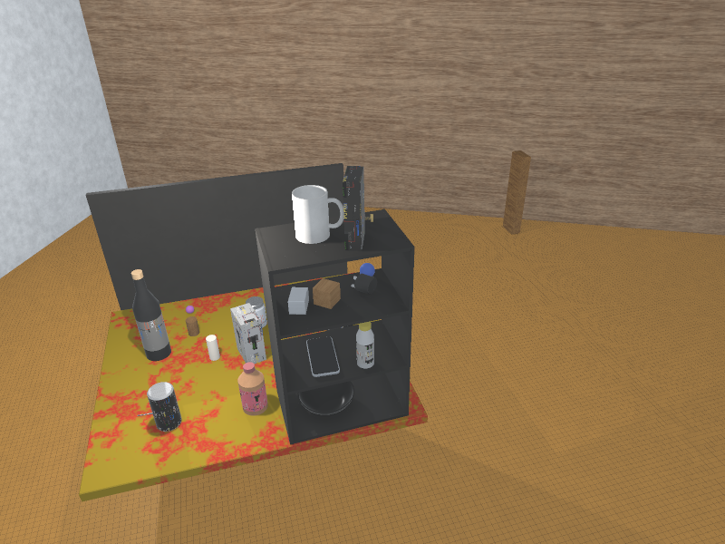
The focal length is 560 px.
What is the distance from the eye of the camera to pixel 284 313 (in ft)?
4.339

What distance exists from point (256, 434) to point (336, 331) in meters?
0.343

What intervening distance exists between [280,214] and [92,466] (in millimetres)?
1080

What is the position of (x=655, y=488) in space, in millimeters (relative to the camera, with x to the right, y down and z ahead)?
(1238, 913, 2349)

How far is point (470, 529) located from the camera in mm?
2206

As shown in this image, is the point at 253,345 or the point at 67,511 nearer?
the point at 253,345

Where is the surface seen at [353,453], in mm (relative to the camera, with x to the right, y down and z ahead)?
(-39, 827, 2530)

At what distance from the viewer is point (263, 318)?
1.832 metres

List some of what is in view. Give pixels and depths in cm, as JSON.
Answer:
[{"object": "cylinder", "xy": [213, 347], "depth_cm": 169.1}, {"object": "mug", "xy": [313, 213], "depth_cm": 121.5}, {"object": "cube", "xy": [326, 293], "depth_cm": 131.3}, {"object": "block", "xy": [298, 301], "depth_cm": 129.7}]

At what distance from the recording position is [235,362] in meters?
1.710

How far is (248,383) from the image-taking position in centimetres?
146.7

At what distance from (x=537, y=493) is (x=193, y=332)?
1.572 metres

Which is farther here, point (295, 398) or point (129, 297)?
point (129, 297)

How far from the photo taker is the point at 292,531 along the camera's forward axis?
2.210m

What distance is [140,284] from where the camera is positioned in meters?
1.601

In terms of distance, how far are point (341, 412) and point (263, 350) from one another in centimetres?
33.4

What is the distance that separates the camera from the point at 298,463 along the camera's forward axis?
248.9cm
